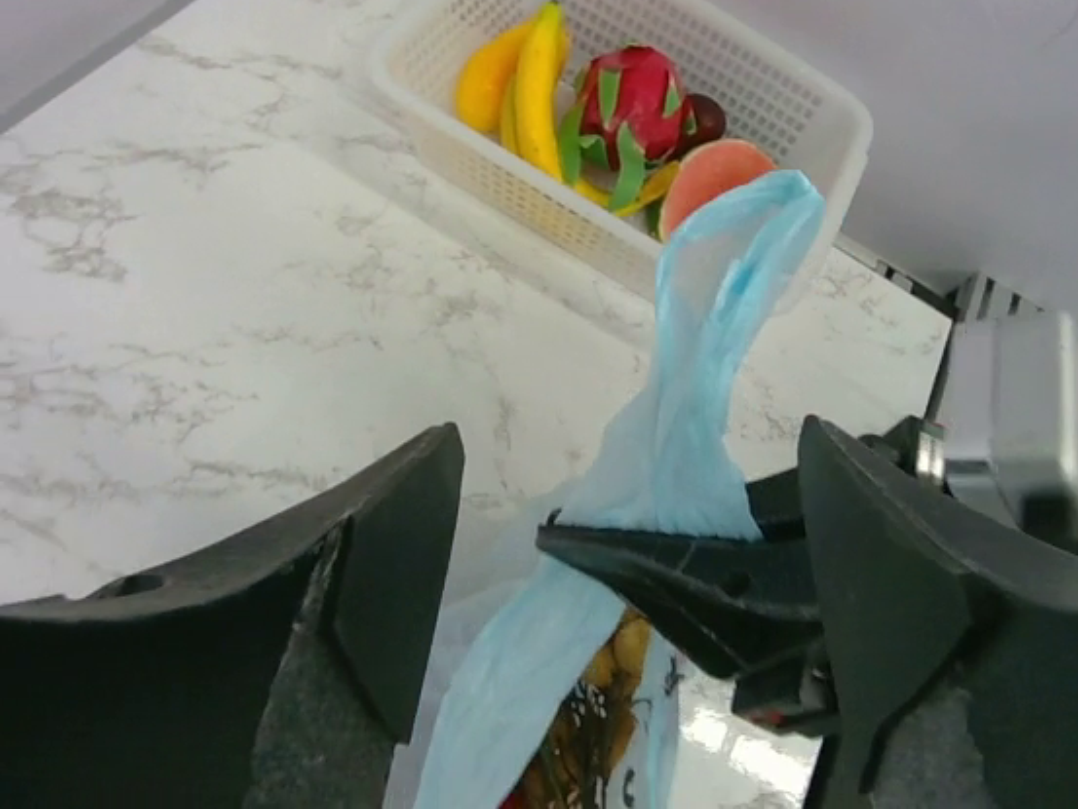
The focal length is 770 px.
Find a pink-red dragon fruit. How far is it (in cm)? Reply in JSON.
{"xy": [630, 112], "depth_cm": 58.4}
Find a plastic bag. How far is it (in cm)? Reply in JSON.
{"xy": [665, 476], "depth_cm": 21.4}
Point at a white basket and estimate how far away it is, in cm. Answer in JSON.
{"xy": [786, 108], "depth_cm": 67.0}
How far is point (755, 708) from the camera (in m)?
0.238
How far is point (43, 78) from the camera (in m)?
0.554
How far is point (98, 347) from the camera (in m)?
0.487
